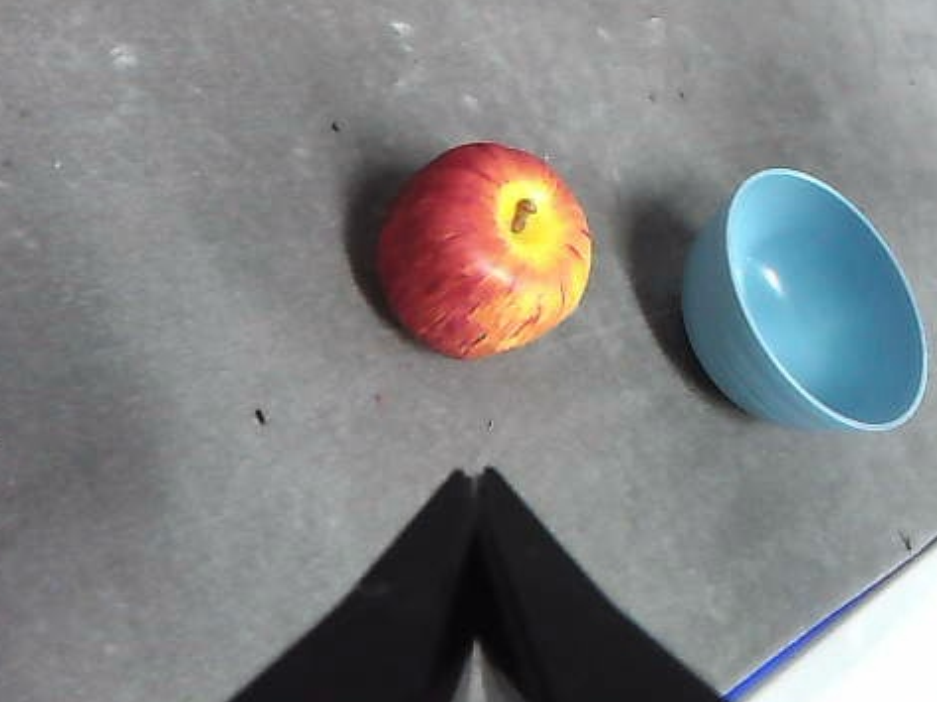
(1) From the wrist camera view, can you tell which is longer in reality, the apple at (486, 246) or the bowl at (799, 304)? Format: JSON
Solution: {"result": "bowl"}
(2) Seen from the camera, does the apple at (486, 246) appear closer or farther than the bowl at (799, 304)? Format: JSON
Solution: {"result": "closer"}
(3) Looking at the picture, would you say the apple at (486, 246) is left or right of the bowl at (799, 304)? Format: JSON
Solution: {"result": "left"}
